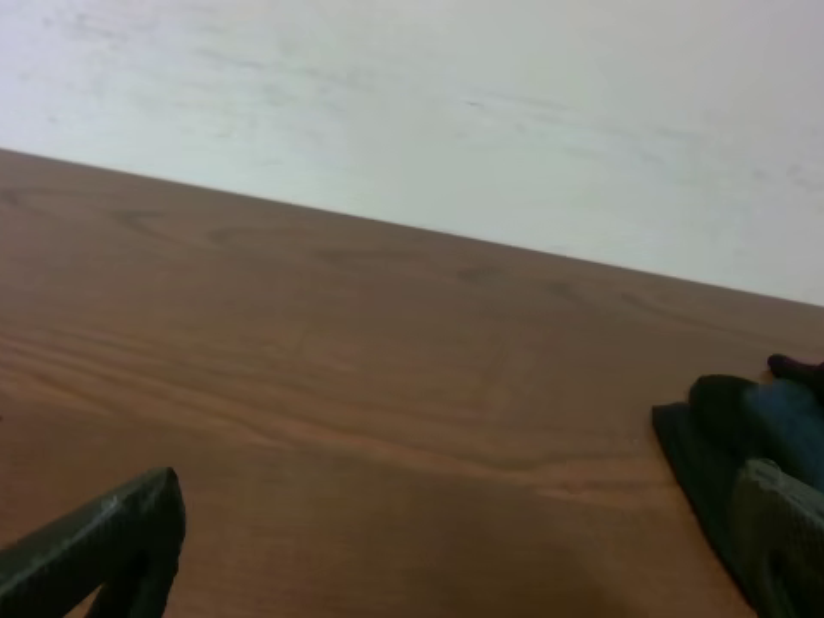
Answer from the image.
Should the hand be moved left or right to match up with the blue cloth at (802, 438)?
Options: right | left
right
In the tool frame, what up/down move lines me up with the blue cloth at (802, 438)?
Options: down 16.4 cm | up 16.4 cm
down 16.4 cm
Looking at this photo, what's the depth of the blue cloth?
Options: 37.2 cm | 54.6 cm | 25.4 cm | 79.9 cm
37.2 cm
